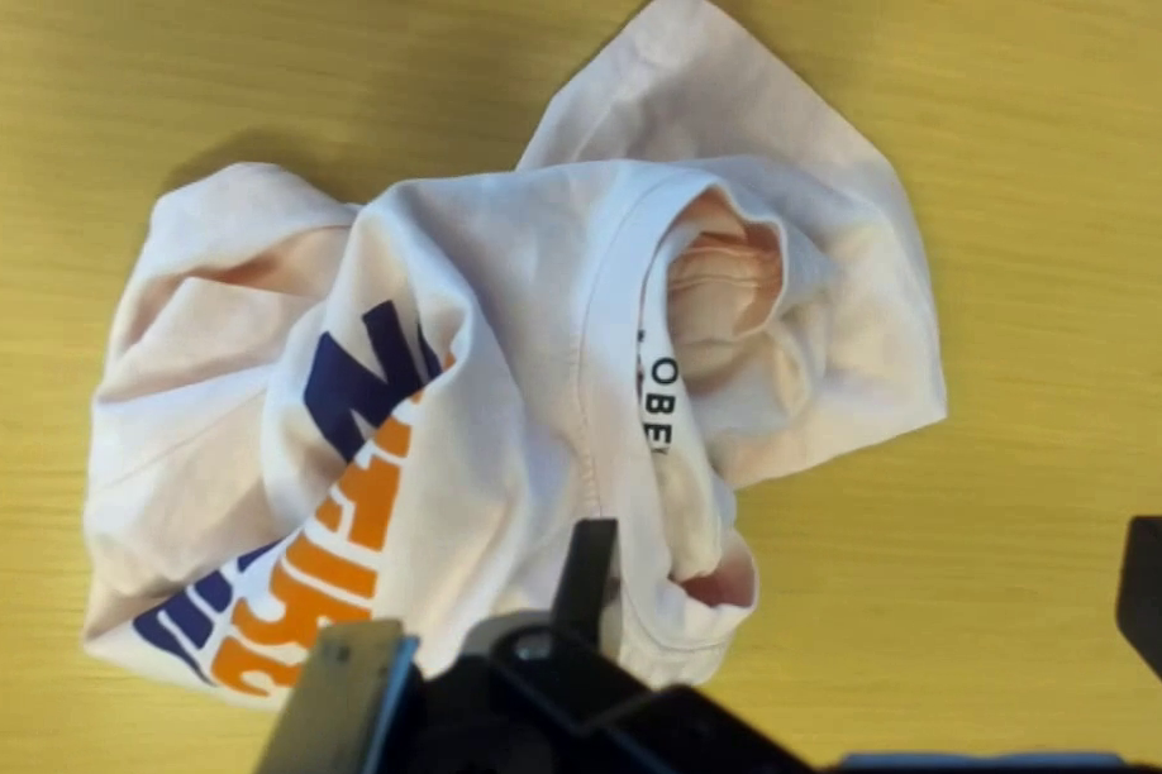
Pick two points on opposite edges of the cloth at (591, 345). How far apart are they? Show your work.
Actual size ~ 24.7 cm
Opposite edges: (104, 371), (936, 327)
Apparent size = sqrt((936 - 104)**2 + (371 - 327)**2) = 833 px
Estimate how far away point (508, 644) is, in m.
0.115
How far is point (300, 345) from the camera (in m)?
0.246
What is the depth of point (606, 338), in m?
0.240
